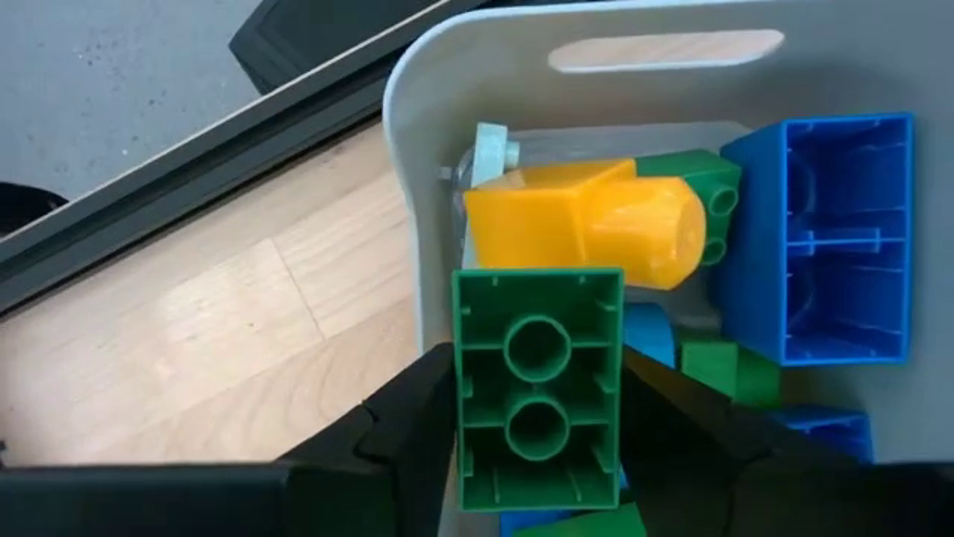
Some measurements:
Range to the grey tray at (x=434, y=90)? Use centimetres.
roughly 11.7 centimetres
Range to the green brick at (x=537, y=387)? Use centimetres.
roughly 9.5 centimetres
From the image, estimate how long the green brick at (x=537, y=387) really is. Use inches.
roughly 1.7 inches
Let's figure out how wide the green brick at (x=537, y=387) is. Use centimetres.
roughly 3.0 centimetres
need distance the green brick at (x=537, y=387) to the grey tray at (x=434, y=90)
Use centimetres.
roughly 7.4 centimetres
